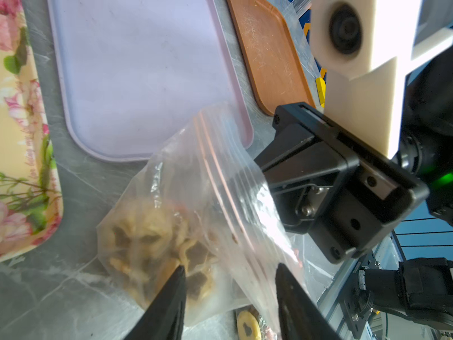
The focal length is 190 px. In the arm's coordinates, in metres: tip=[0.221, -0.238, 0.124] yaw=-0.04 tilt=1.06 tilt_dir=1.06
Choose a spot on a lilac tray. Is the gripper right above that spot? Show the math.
Lilac tray: pixel (143, 74)
Where the gripper would land: (156, 267)
Offset right in the image ≈ -0.048 m
Offset up in the image ≈ 0.187 m
Image right, in the arm's axes = (cos(yaw), sin(yaw)) = (cos(-0.04), sin(-0.04)) = (0.999, -0.040)
Image up, in the arm's axes = (-sin(yaw), cos(yaw)) = (0.040, 0.999)
Move = offset right × image right + offset up × image up = -0.048 × (0.999, -0.040) + 0.187 × (0.040, 0.999) = (-0.040, 0.189) m
Target = tip + move = (0.221, -0.238) + (-0.040, 0.189) = (0.181, -0.049) m
Distance to move = √((-0.040)² + 0.189²) = 0.193 m
Lined up (within 0.02 m)? 0.193 ≥ 0.02, so no
